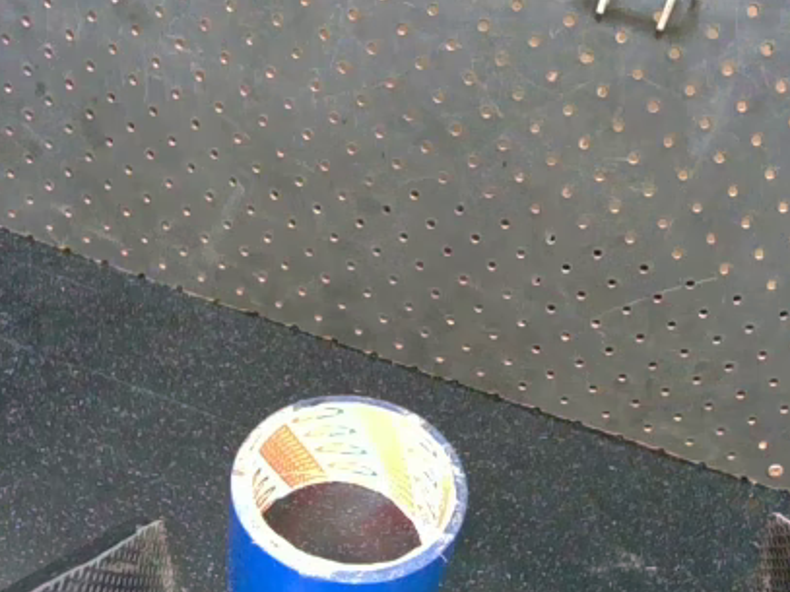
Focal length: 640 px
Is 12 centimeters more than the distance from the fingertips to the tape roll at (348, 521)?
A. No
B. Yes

A

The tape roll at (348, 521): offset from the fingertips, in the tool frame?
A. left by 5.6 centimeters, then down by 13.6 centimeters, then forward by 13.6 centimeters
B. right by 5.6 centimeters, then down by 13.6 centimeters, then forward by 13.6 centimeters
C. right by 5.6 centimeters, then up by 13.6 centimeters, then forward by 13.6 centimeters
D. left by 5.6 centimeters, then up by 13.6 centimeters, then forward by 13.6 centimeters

A

